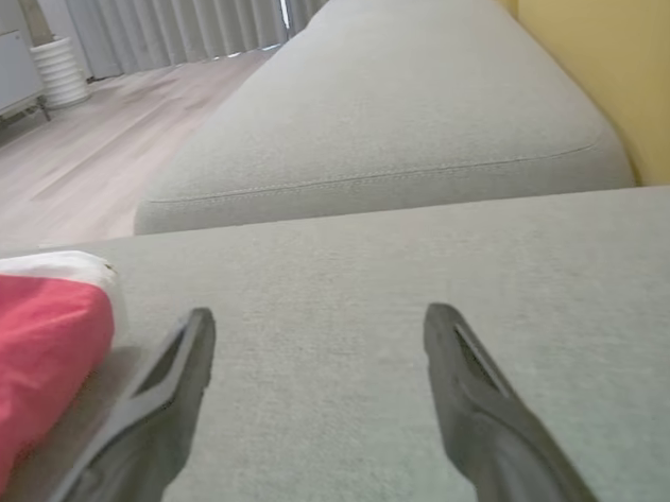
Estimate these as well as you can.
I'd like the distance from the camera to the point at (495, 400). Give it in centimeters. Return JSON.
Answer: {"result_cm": 8.1}
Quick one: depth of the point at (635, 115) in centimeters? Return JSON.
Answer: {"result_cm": 55.2}
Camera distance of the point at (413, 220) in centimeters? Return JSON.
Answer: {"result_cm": 35.4}
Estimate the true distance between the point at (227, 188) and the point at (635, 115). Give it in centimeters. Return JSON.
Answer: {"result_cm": 43.1}
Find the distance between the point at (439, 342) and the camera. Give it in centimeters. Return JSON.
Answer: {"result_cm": 9.7}
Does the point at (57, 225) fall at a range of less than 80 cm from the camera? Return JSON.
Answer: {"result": false}
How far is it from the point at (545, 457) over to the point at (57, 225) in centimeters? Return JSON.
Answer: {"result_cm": 167.0}
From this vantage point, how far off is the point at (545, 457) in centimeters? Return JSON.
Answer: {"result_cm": 7.0}
